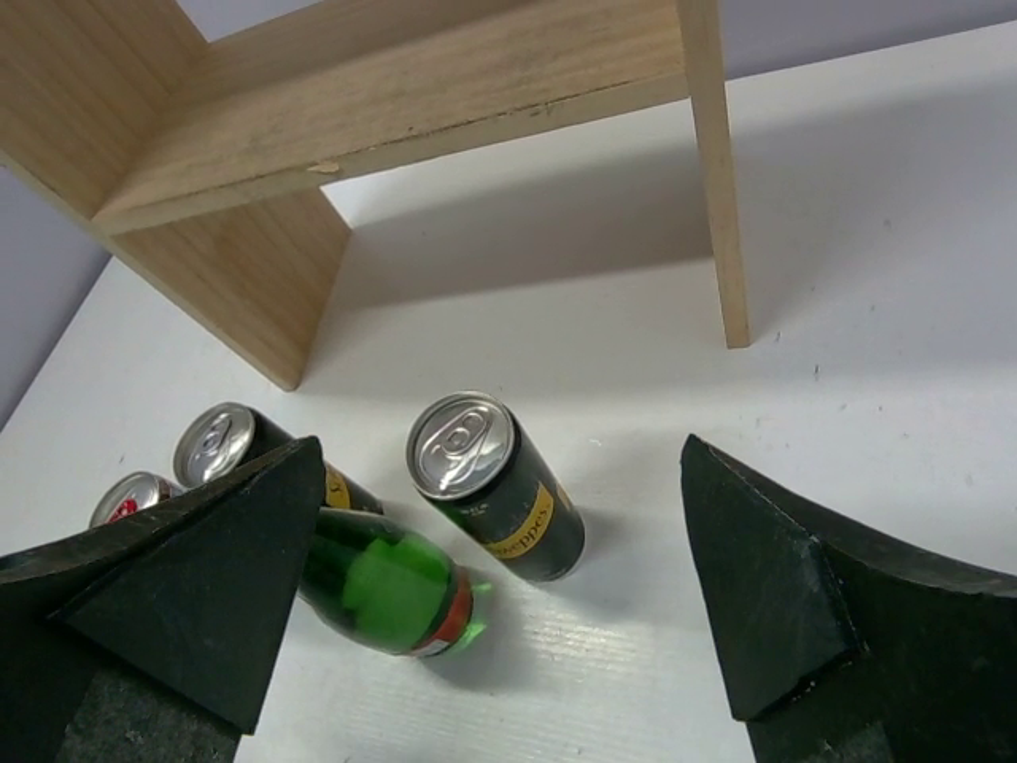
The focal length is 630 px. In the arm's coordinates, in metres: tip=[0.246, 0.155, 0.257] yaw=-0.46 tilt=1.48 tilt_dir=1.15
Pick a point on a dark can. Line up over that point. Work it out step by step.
Dark can: pixel (493, 485)
Spot straight below the gripper: (682, 650)
Offset right in the image ≈ -0.052 m
Offset up in the image ≈ 0.047 m
Image right, in the arm's axes = (cos(yaw), sin(yaw)) = (cos(-0.46), sin(-0.46)) = (0.896, -0.444)
Image up, in the arm's axes = (-sin(yaw), cos(yaw)) = (0.444, 0.896)
Move = offset right · image right + offset up · image up = -0.052 · (0.896, -0.444) + 0.047 · (0.444, 0.896) = (-0.026, 0.065) m
Goal = tip + move = (0.246, 0.155) + (-0.026, 0.065) = (0.220, 0.220) m
Length of the move = √((-0.026)² + 0.065²) = 0.070 m
Lined up to begin with (within 0.02 m)? 0.070 ≥ 0.02, so no
